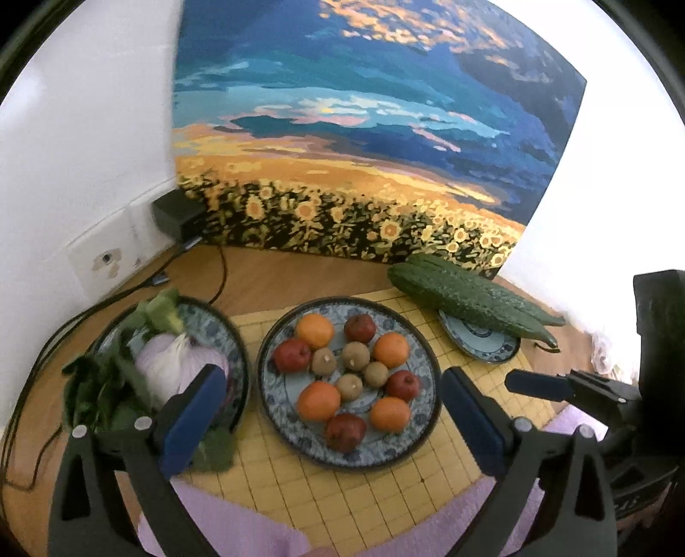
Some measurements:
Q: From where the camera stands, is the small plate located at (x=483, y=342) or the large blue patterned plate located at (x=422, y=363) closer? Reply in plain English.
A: Checking the small plate located at (x=483, y=342) against the large blue patterned plate located at (x=422, y=363), the one with less depth is the large blue patterned plate.
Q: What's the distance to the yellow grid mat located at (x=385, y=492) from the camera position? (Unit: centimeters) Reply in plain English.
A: The camera is separated from the yellow grid mat located at (x=385, y=492) by 17.2 centimeters.
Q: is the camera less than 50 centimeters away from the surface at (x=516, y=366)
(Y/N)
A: Y
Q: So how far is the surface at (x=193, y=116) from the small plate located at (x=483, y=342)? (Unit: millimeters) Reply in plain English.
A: The surface at (x=193, y=116) and the small plate located at (x=483, y=342) are 442 millimeters apart.
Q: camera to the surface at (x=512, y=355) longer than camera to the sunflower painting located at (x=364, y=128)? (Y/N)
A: Y
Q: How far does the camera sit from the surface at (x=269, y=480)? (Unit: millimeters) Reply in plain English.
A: The surface at (x=269, y=480) is at a depth of 168 millimeters.
